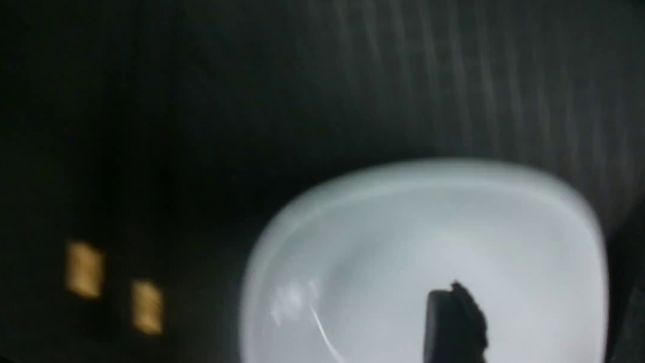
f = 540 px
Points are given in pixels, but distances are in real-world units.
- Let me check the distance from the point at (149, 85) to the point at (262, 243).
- 0.079 meters
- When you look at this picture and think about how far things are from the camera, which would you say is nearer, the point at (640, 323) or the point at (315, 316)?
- the point at (640, 323)
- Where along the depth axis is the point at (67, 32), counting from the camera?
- 0.219 meters
